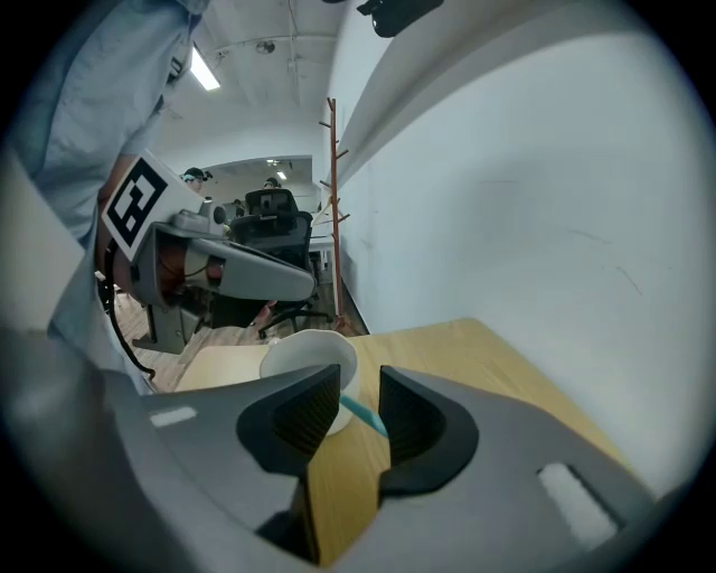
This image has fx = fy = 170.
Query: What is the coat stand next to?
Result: The coat stand is next to the wall.
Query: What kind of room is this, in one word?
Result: Office
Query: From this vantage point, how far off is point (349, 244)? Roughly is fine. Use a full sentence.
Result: The camera is separated from point (349, 244) by 1.72 m.
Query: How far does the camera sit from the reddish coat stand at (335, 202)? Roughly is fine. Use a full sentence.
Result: The estimated depth of the reddish coat stand at (335, 202) from the camera is 0.97 m.
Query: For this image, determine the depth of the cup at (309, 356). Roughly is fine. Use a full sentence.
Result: Along the camera's viewing axis, the cup at (309, 356) is 0.20 m out.
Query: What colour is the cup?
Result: The cup is white.
